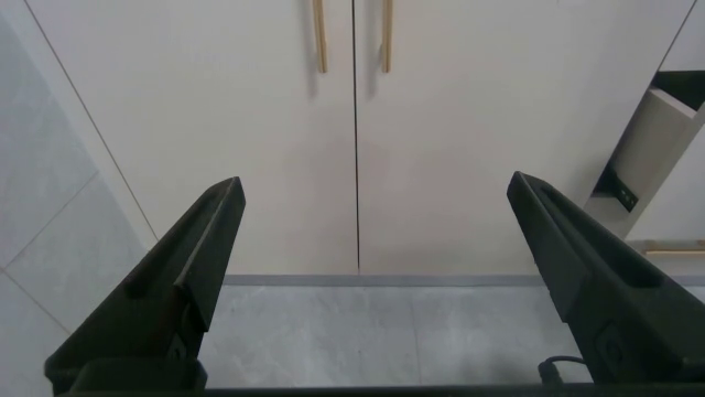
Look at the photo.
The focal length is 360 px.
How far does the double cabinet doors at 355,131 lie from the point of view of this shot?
Approx. 525 millimetres.

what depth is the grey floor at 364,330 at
Approx. 752 millimetres.

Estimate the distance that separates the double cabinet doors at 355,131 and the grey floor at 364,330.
Approx. 434 millimetres.

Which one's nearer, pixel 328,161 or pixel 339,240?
Pixel 328,161.

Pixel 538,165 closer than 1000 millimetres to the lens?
Yes.

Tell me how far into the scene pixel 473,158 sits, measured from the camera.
Approx. 556 millimetres.

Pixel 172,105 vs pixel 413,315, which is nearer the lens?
Pixel 172,105.

